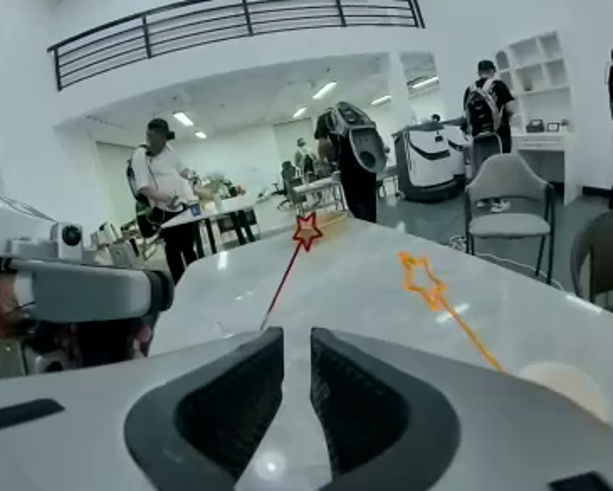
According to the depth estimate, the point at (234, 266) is 0.75 m from the camera.
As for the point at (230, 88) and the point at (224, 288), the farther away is the point at (230, 88).
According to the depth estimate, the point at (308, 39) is 3.06 m from the camera.
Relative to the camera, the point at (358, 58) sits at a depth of 3.38 m.
